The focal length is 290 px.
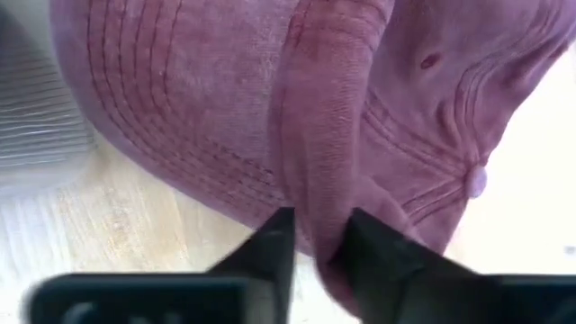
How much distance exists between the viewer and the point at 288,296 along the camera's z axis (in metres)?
0.079

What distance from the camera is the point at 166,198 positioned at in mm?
137

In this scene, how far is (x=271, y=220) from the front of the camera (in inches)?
3.37

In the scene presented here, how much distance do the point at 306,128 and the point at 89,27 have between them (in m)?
0.086

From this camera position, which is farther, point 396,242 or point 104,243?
point 104,243

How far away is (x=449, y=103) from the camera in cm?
14.6

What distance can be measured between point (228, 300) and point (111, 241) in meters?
0.128

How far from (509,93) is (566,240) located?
0.338 feet

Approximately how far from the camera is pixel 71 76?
107 mm

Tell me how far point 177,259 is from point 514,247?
0.633 ft

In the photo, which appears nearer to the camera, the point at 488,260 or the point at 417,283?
the point at 417,283

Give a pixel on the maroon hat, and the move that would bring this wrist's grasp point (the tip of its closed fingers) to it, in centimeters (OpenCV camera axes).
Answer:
(314, 194), offset (-0.2, -0.8, -1.5)

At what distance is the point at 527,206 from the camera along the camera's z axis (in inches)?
6.83

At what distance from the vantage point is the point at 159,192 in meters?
0.137

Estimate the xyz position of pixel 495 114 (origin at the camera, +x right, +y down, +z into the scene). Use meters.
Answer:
(0.111, -0.026, 0.154)

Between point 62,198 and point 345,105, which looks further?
point 62,198

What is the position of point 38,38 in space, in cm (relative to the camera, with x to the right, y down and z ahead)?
(-10.6, -5.3, 12.0)

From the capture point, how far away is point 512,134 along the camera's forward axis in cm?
16.9
